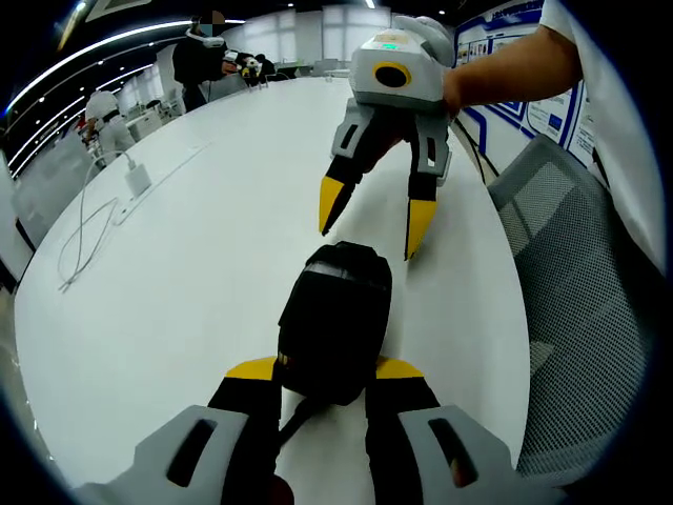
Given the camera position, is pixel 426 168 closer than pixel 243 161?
Yes

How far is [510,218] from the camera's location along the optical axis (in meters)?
0.27

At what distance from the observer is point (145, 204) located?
0.891 ft

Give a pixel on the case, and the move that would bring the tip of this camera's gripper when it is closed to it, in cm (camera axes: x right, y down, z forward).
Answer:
(333, 317), offset (-0.2, -3.6, -3.3)

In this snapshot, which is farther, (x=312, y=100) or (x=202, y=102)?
(x=202, y=102)

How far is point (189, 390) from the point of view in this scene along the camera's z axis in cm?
12.2

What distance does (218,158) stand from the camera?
350 mm

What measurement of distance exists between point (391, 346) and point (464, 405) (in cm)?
8.0

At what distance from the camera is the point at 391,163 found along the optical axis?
327mm

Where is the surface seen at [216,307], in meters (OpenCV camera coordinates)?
(-0.098, 0.043, 0.169)

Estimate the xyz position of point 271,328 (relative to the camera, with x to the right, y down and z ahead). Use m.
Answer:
(-0.045, 0.055, 0.161)

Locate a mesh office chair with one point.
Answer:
(574, 305)

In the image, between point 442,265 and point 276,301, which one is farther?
point 442,265

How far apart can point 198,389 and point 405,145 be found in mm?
481

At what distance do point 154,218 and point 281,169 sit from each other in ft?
0.68

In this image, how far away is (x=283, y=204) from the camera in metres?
0.25

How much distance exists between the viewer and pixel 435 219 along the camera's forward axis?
244mm

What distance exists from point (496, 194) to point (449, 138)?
255 millimetres

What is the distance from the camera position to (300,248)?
0.21m
